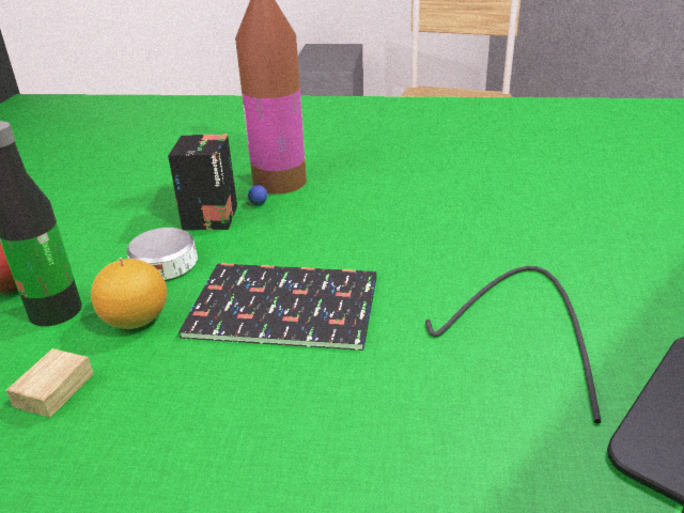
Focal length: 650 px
What's the distance from my viewpoint to the bottle @ (270, 94)?
Answer: Depth: 935 mm.
What's the distance from my viewpoint to the box @ (203, 182)?
Answer: Depth: 890 mm.
What's the distance from my viewpoint to the can @ (165, 251)?
Answer: Depth: 817 mm.
